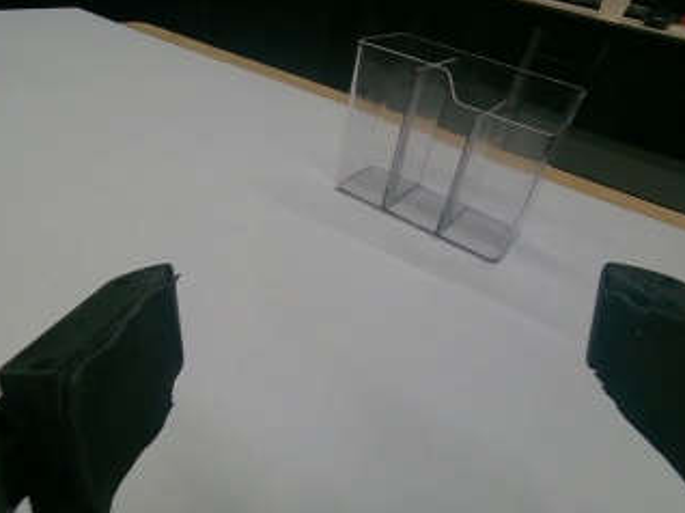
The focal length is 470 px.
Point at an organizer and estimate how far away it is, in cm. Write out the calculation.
Location: (457, 119)
Edge pixels: (352, 90), (538, 176)
Size in the image = sqrt((538 - 352)**2 + (176 - 90)**2) = 205 px
Actual size ~ 12.4 cm
Depth = focal length * actual size / size in the image = 470 * 12.4 / 205 = 28.4 cm
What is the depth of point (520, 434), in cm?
19.5
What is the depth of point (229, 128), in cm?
39.1
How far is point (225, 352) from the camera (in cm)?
20.1
